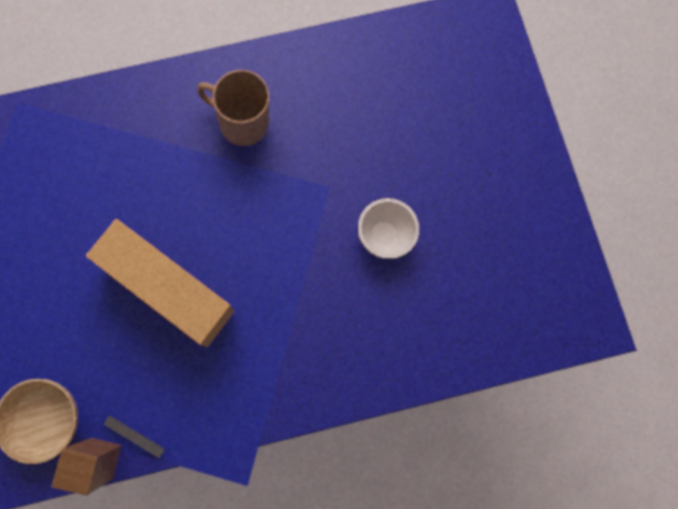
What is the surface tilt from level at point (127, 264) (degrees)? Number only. 0
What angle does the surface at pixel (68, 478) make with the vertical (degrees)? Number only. 90
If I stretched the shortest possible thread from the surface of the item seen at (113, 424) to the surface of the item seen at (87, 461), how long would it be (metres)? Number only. 0.013
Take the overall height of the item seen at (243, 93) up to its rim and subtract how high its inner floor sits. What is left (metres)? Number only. 0.094
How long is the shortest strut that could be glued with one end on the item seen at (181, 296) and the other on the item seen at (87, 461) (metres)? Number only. 0.174
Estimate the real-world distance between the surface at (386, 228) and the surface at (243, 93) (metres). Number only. 0.290
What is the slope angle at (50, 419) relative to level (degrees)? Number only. 0
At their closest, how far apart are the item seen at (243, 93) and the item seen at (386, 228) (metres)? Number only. 0.188
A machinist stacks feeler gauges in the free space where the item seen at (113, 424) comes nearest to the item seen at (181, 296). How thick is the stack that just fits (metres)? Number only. 0.146
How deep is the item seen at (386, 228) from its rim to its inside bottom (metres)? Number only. 0.041
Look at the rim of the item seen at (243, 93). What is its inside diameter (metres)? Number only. 0.073
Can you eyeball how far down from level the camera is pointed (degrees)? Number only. 79
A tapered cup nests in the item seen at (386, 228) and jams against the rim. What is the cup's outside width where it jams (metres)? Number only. 0.076
